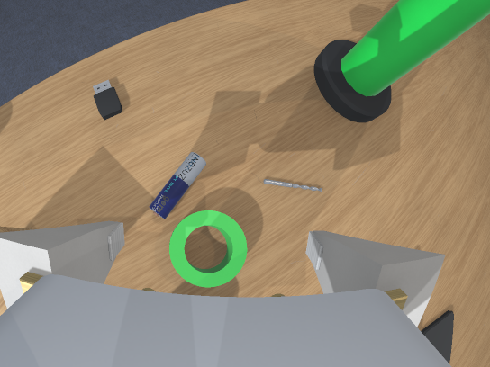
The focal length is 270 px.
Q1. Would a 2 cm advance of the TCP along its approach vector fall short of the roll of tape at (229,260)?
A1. yes

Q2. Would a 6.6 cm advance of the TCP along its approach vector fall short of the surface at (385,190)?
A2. yes

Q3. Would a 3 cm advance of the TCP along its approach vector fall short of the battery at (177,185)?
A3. yes

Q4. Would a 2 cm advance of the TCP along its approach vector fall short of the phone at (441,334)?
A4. yes

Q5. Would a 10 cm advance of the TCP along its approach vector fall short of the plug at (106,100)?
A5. no

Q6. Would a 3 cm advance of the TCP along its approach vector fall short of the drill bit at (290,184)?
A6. yes

